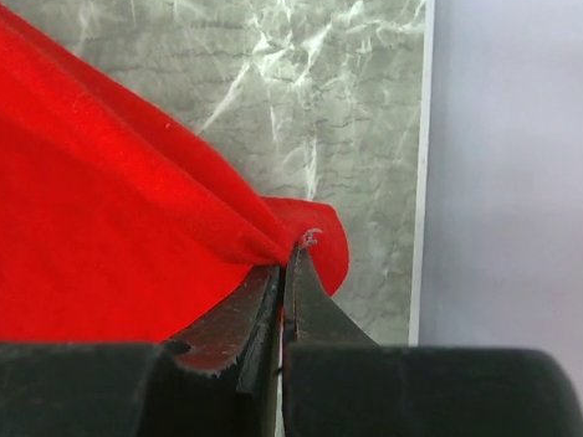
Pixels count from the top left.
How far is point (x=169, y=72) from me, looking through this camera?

20.8 centimeters

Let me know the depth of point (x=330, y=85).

23.2 centimeters

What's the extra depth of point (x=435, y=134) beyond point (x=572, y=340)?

3.9 centimeters

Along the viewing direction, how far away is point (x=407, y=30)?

24.6 centimeters

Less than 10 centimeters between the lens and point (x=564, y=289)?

No

